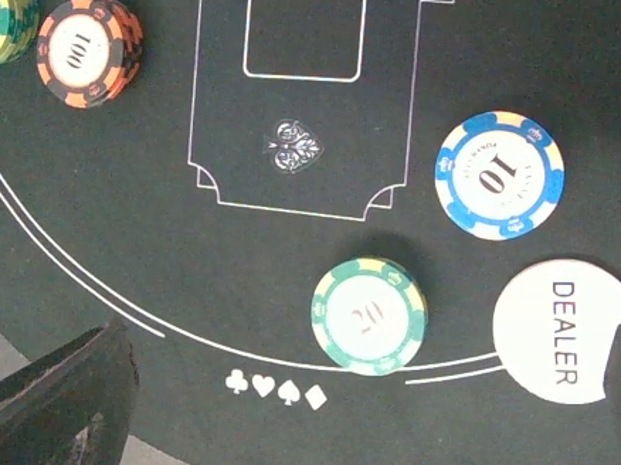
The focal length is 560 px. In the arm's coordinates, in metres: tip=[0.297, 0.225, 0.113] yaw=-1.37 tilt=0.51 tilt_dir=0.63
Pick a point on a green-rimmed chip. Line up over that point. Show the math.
Green-rimmed chip: at (367, 312)
Spot straight below the gripper: (434, 258)
Offset right in the image ≈ -0.021 m
Offset up in the image ≈ -0.016 m
Image right, in the arm's axes = (cos(yaw), sin(yaw)) = (cos(-1.37), sin(-1.37)) = (0.199, -0.980)
Image up, in the arm's axes = (-sin(yaw), cos(yaw)) = (0.980, 0.199)
Move = offset right × image right + offset up × image up = -0.021 × (0.199, -0.980) + (-0.016) × (0.980, 0.199) = (-0.020, 0.017) m
Goal = tip + move = (0.297, 0.225) + (-0.020, 0.017) = (0.277, 0.242) m
Length of the move = √((-0.020)² + 0.017²) = 0.026 m
Lined up already (within 0.02 m)? 0.026 ≥ 0.02, so no
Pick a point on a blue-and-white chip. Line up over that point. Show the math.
Blue-and-white chip: at (499, 167)
Spot straight below the gripper: (434, 258)
Offset right in the image ≈ 0.022 m
Offset up in the image ≈ 0.032 m
Image right, in the arm's axes = (cos(yaw), sin(yaw)) = (cos(-1.37), sin(-1.37)) = (0.199, -0.980)
Image up, in the arm's axes = (-sin(yaw), cos(yaw)) = (0.980, 0.199)
Move = offset right × image right + offset up × image up = 0.022 × (0.199, -0.980) + 0.032 × (0.980, 0.199) = (0.036, -0.015) m
Goal = tip + move = (0.297, 0.225) + (0.036, -0.015) = (0.333, 0.210) m
Length of the move = √(0.036² + (-0.015)²) = 0.039 m
Lined up already (within 0.02 m)? 0.039 ≥ 0.02, so no
